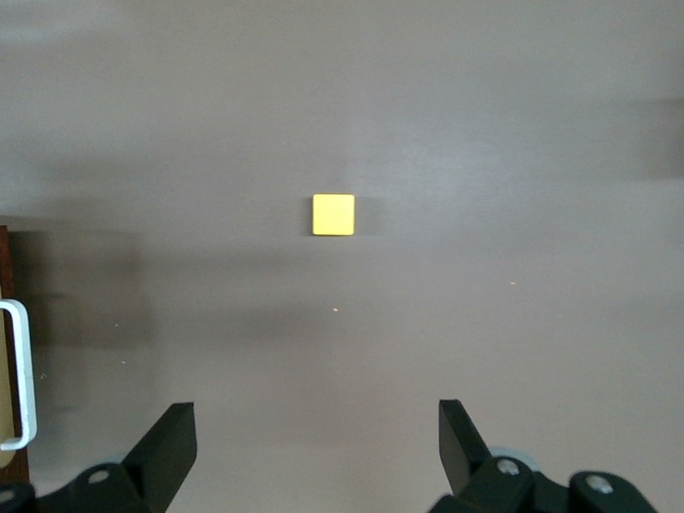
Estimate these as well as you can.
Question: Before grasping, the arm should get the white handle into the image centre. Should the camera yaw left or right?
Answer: left

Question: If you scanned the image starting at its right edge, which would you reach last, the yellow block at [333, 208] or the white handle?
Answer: the white handle

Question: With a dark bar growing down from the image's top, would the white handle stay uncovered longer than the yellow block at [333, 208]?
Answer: yes

